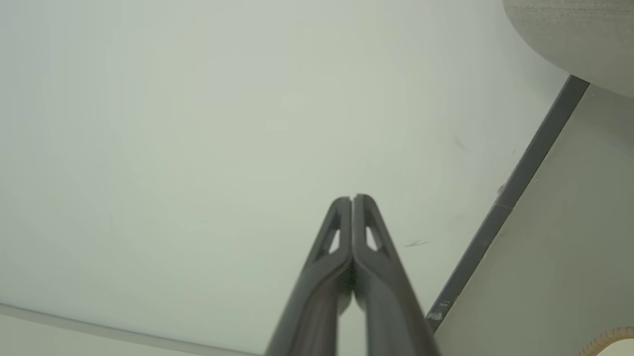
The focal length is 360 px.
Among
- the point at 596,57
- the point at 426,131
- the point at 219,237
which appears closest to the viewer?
the point at 596,57

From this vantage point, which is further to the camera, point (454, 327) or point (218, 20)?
point (454, 327)

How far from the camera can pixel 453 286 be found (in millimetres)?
927

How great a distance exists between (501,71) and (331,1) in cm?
34.7

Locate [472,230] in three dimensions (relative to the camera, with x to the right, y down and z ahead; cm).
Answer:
(37.8, 12.8, 85.2)

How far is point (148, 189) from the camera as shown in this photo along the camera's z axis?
2.586ft

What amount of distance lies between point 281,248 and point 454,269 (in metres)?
0.451

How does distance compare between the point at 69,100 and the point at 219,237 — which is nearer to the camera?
the point at 69,100

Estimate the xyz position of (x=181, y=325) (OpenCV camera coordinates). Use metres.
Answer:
(-0.376, 0.412, 0.992)

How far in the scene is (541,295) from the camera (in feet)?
2.173

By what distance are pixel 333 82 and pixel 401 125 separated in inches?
6.39

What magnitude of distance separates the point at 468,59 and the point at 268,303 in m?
0.755

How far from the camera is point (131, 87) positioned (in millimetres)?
687

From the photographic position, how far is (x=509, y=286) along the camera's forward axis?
29.72 inches

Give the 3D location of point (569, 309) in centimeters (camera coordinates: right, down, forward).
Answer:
(44.4, 23.2, 59.4)

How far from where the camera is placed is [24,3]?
2.019 ft

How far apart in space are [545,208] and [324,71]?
52.4 cm

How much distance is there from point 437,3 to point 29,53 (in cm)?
72.5

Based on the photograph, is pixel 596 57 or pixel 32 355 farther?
pixel 32 355

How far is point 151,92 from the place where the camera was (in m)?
0.693

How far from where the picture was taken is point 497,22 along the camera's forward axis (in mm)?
638

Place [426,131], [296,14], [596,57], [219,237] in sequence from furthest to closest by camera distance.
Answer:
[219,237]
[426,131]
[296,14]
[596,57]

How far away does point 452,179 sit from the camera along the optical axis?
78.6 centimetres
